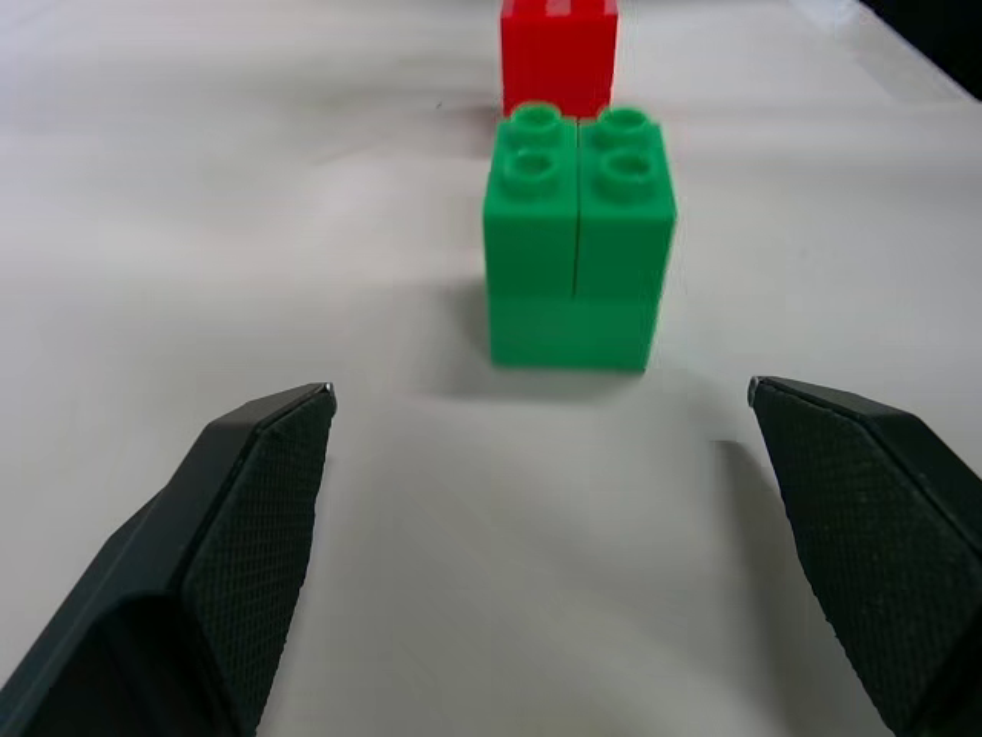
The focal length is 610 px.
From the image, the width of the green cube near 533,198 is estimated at 1.5 cm.
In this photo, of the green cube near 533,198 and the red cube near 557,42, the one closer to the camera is the green cube.
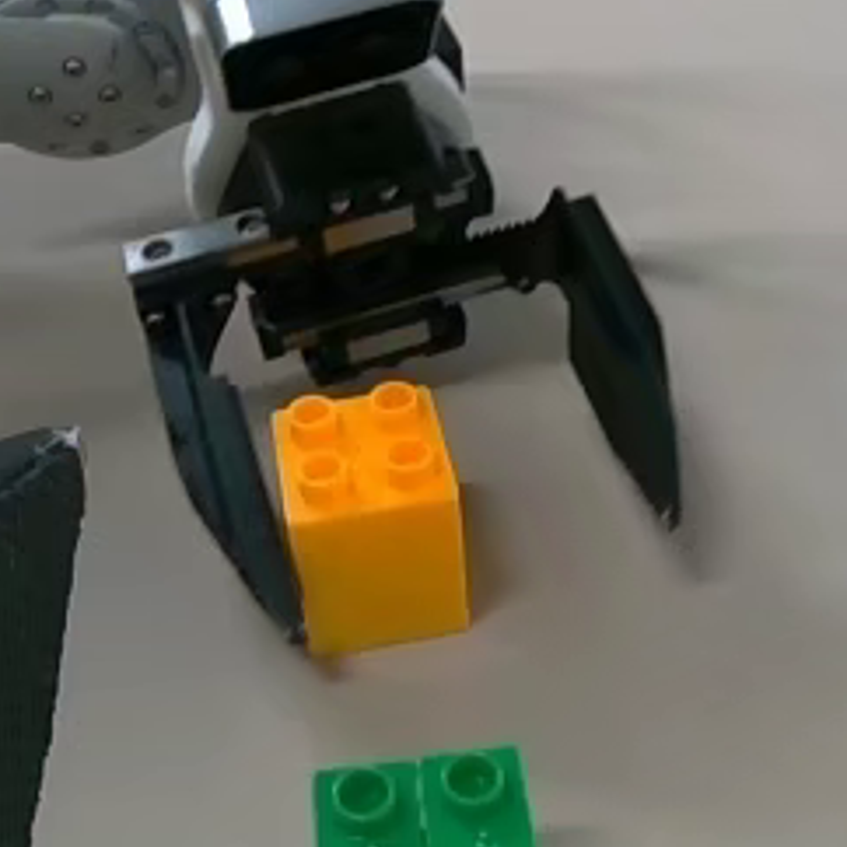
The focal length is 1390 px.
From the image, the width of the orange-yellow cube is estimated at 3.2 cm.
